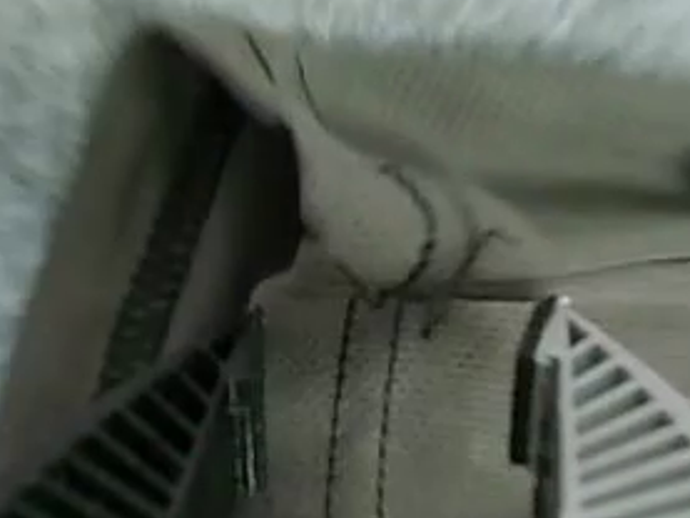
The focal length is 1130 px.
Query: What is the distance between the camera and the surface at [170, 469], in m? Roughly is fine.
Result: 0.11
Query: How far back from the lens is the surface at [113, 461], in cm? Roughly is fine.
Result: 11
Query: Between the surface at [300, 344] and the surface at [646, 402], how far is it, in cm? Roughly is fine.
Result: 5
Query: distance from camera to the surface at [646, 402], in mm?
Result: 111
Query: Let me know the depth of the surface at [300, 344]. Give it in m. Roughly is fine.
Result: 0.15
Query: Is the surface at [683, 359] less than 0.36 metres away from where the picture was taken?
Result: Yes
